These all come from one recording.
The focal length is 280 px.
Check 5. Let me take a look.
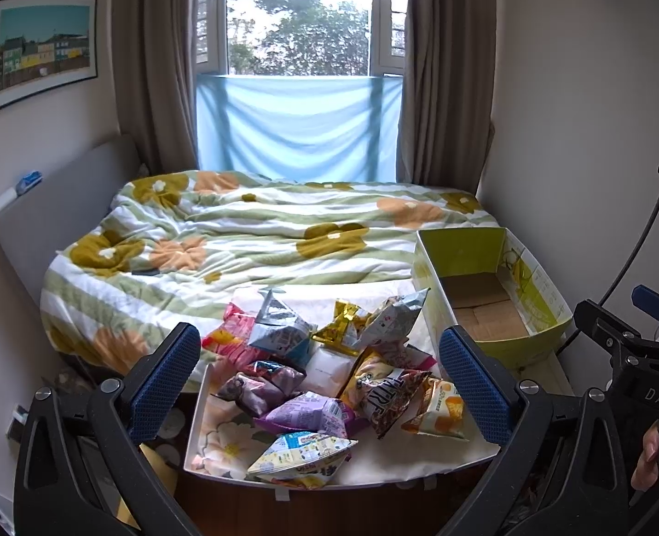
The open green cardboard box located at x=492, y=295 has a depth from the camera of 58.9 cm.
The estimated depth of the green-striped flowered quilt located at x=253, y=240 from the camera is 109.3 cm.
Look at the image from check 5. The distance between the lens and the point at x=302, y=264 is 98.6 cm.
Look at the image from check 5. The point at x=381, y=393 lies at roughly 37.5 cm from the camera.
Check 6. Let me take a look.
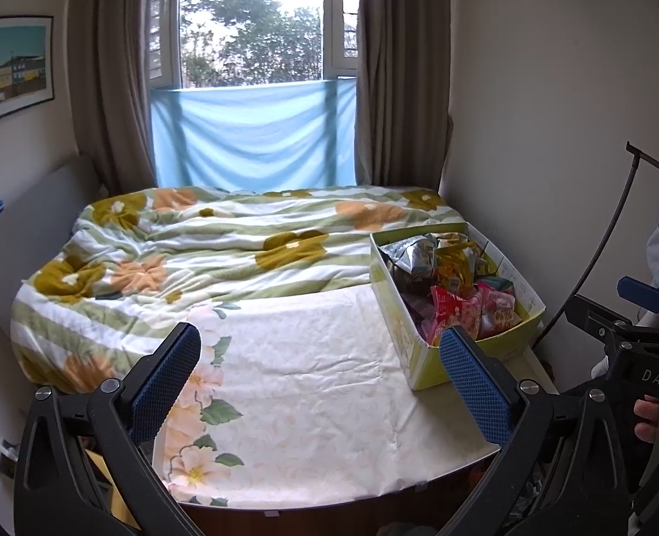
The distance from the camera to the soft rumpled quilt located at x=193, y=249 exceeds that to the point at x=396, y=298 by 61.0 cm.
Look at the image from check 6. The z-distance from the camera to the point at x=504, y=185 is 107.6 cm.
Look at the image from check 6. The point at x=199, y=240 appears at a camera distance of 107.3 cm.
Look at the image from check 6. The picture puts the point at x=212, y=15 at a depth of 101.9 cm.
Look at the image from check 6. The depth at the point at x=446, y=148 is 149.1 cm.
